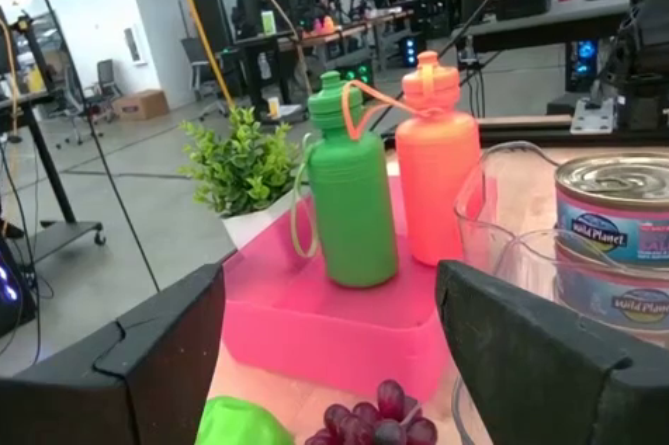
Relative to the orange bottle at x=437, y=136, is steering to the left a move away from or toward it?
A) toward
B) away from
=> B
What sign is the orange bottle at x=437, y=136's horizontal offset from centre if rightward counts as positive, negative or positive?
A) positive
B) negative
=> A
